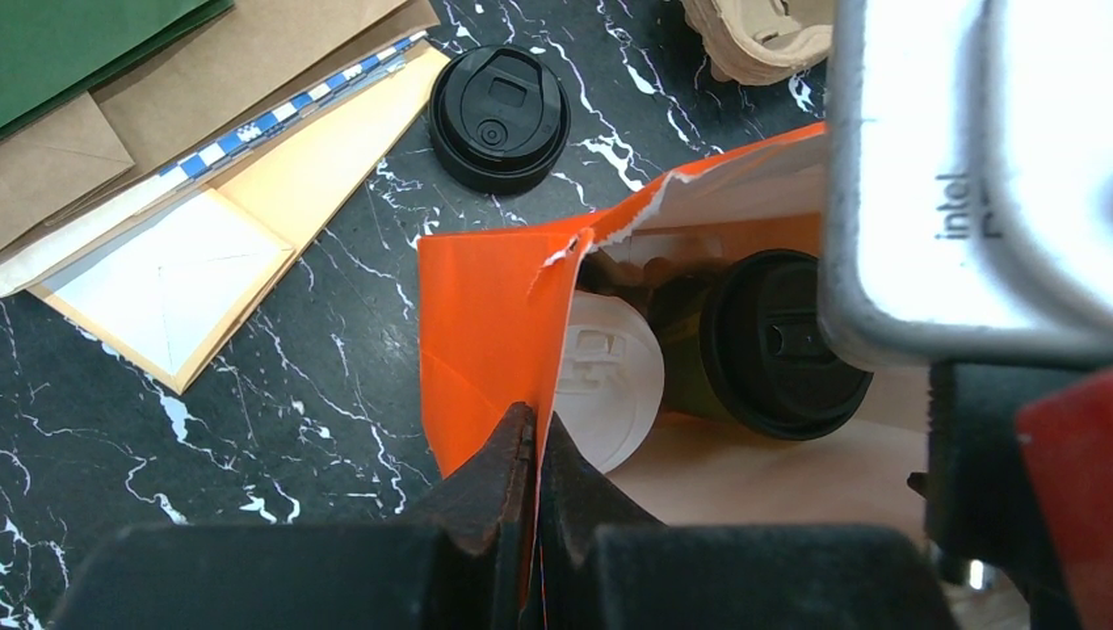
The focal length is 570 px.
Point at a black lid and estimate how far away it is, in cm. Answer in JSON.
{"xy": [500, 117], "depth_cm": 33.5}
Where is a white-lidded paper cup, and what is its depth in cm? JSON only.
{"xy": [612, 364], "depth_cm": 21.7}
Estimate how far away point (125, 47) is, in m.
0.288
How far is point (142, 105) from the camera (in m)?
0.302
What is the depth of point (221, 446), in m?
0.338
